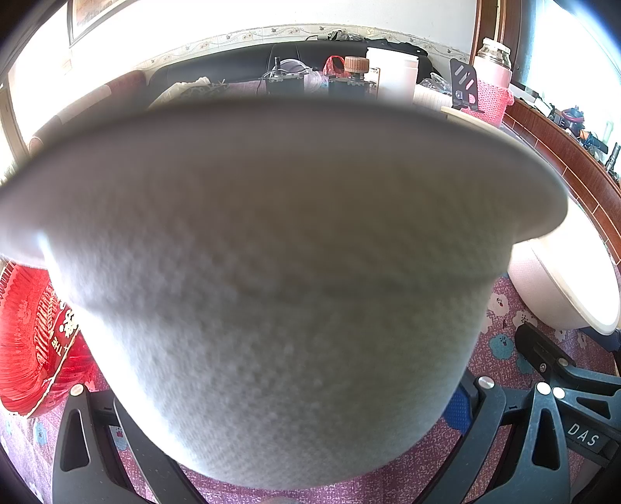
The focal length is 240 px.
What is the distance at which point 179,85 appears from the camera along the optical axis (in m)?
0.373

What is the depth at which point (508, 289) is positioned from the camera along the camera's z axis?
0.404 feet

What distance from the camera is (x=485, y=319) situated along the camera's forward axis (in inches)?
4.45

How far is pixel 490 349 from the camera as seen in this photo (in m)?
0.101

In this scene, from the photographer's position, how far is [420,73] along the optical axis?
93.1 centimetres

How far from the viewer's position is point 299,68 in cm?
27.8

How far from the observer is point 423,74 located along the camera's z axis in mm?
930

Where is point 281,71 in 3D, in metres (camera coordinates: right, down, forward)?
(-0.042, -0.279, 0.268)

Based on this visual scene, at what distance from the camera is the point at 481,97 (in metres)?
0.226

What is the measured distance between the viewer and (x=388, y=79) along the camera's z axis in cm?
25.8

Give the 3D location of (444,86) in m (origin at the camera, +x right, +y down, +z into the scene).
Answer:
(0.644, -0.833, 0.768)
